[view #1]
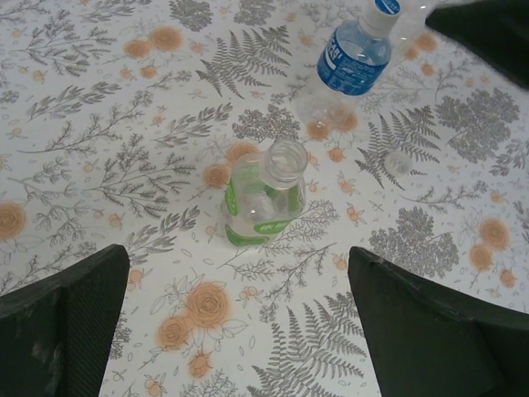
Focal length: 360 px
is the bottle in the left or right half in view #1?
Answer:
right
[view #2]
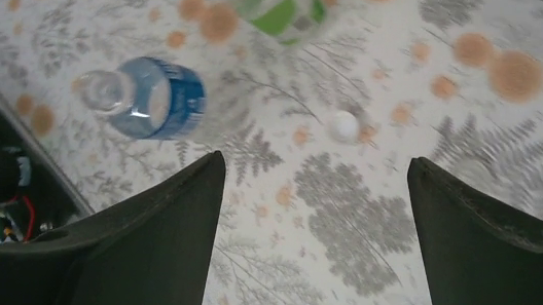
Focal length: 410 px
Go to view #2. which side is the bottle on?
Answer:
left
